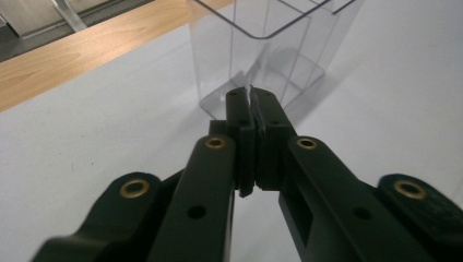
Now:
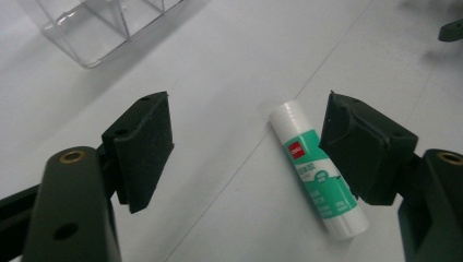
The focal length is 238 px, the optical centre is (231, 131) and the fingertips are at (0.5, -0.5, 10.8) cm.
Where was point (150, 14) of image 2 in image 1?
[291, 92]
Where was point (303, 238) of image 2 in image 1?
out of view
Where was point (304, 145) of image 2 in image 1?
out of view
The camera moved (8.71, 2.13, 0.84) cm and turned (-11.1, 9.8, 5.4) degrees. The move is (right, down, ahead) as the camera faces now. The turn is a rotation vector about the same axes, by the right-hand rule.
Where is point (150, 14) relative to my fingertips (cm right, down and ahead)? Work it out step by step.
Same point in image 1: (291, 92)
Lens distortion: small
With the camera's turn undone = (291, 92) rotated by (11.1, -9.8, -5.4) degrees = (245, 40)
Parallax in x = 245 − 150 = 95 px
Pixels from centre = 245 − 231 = 14 px
Depth = (focal length × move right − pixels from centre × move ahead) ÷ parallax = (238 × 8.71 − 14 × 0.84) ÷ 95 = (2072.98 − 11.76) ÷ 95 = 2061.22 ÷ 95 = 21.7 cm
Right of the camera = (x − centre x) × depth ÷ focal length = (150 − 231) × 21.7 ÷ 238 = -7.4 cm
Down from the camera = (y − centre y) × depth ÷ focal length = (14 − 131) × 21.7 ÷ 238 = -10.7 cm
Offset = (right, down, depth) − fingertips = (-7.4, -10.7, 21.7) − (0.5, -0.5, 10.8) = (-7.9, -10.2, 10.9) cm
Is that point where the fingertips would close? no
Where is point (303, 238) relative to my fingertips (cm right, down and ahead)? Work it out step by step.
Same point in image 1: out of view, so can't triangulate
Estimated depth ≈ 16.4 cm
Right of the camera = (x − centre x) × depth ÷ focal length = (303 − 231) × 16.4 ÷ 238 = 5.0 cm
Down from the camera = (y − centre y) × depth ÷ focal length = (238 − 131) × 16.4 ÷ 238 = 7.4 cm
Offset = (right, down, depth) − fingertips = (5.0, 7.4, 16.4) − (0.5, -0.5, 10.8) = (4.5, 7.9, 5.6) cm
Is that point where the fingertips would close? no
